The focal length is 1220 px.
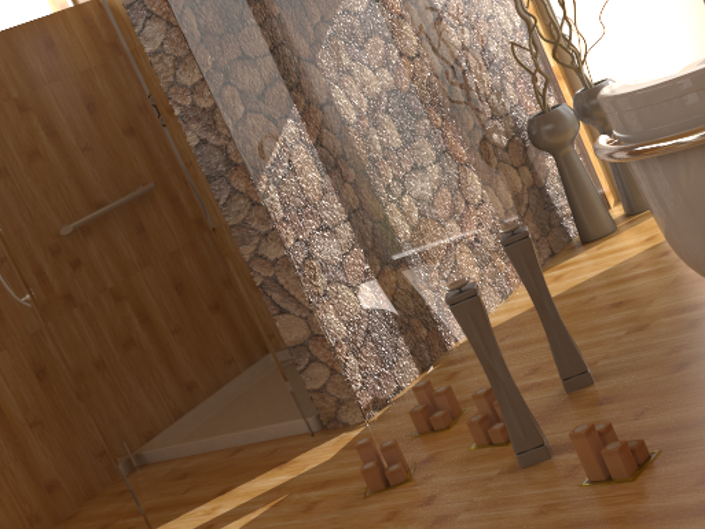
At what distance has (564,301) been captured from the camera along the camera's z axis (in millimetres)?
4293

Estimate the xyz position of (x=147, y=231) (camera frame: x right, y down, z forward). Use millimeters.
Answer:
(-853, -139, 5043)

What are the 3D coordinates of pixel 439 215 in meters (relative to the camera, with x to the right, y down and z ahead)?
(0.30, -0.17, 4.44)

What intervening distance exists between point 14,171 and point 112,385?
3.00ft

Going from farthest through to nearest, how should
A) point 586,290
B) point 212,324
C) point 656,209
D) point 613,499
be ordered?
1. point 212,324
2. point 586,290
3. point 656,209
4. point 613,499

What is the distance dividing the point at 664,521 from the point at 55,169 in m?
3.06

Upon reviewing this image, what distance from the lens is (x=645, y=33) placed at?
520cm

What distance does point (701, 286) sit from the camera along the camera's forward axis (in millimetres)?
3790

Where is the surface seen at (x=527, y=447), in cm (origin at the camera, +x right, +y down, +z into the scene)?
(42, 44, 298)

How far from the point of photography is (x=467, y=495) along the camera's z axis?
298 cm

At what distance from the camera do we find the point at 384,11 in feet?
14.7

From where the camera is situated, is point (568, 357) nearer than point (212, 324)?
Yes

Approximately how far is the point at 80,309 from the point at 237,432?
0.86m

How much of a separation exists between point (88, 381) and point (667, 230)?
2048mm

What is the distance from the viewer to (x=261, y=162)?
149 inches

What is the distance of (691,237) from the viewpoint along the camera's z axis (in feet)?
10.5

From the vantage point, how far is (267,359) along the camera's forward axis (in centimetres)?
534

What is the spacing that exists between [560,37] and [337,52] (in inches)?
45.6

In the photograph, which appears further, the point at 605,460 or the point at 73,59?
the point at 73,59

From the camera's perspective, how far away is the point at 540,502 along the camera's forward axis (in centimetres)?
276

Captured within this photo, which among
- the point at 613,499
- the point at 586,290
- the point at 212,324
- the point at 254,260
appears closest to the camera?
the point at 613,499

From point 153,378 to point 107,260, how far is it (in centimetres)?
51

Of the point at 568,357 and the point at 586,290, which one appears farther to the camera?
the point at 586,290
